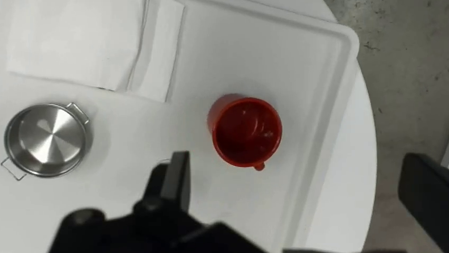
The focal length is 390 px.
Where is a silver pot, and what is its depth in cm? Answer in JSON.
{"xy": [47, 131], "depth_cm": 51.6}
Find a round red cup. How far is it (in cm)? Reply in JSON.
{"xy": [244, 122], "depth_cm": 56.2}
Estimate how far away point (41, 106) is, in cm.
51.0
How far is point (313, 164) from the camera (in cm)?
59.5
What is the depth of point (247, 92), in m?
0.56
